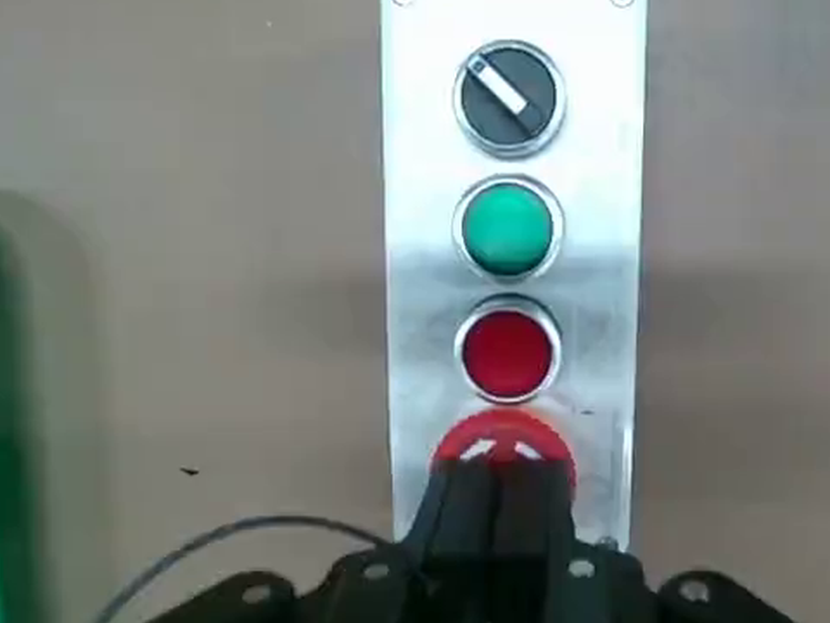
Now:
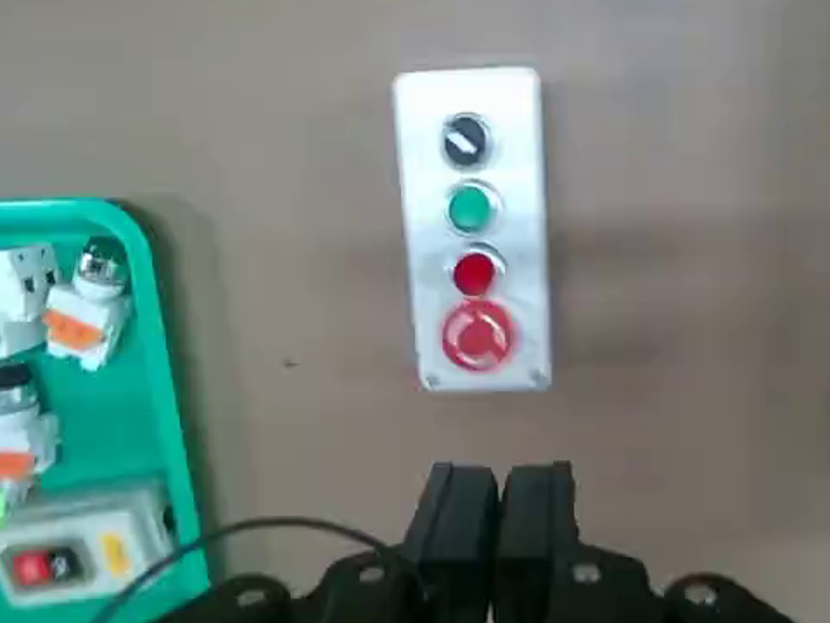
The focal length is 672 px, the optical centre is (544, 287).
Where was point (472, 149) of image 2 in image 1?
[519, 111]
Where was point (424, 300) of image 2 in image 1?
[408, 393]
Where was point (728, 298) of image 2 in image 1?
out of view
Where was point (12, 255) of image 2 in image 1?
out of view
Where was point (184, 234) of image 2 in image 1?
[37, 251]
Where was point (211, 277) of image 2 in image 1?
[77, 323]
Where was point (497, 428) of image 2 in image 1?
hidden
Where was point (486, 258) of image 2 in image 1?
[527, 325]
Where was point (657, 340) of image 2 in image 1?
[789, 471]
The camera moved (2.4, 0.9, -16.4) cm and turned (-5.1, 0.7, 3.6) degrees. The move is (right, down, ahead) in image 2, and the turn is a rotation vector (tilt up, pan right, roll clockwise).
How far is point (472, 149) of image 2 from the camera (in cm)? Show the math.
Same point in image 1: (519, 111)
Lens distortion: small
With the camera's turn undone = (519, 111) rotated by (5.1, -0.7, -3.6) degrees = (497, 48)
Shift in y = 48 - 149 = -101 px
Pixels from centre = 48 - 287 = -239 px
Depth = (focal length * move down - pixels from centre * move ahead) / shift = (672 * 0.9 - (-239) * (-16.4)) / (-101) = (604.8 - 3919.6) / (-101) = -3314.8 / (-101) = 32.8 cm
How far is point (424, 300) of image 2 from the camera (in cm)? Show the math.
Same point in image 1: (408, 393)
Lens distortion: small
With the camera's turn undone = (408, 393) rotated by (5.1, -0.7, -3.6) degrees = (406, 341)
Shift in y = 341 - 300 = 41 px
Pixels from centre = 341 - 287 = 54 px
Depth = (focal length * move down - pixels from centre * move ahead) / shift = (672 * 0.9 - 54 * (-16.4)) / 41 = (604.8 - (-885.6)) / 41 = 1490.4 / 41 = 36.4 cm
